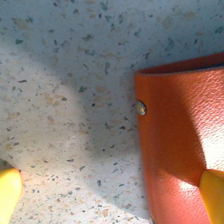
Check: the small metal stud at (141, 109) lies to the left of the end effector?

no

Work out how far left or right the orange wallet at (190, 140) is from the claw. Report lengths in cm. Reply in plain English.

The side-to-side move that centers the gripper on the orange wallet at (190, 140) is 3.5 cm to the right.

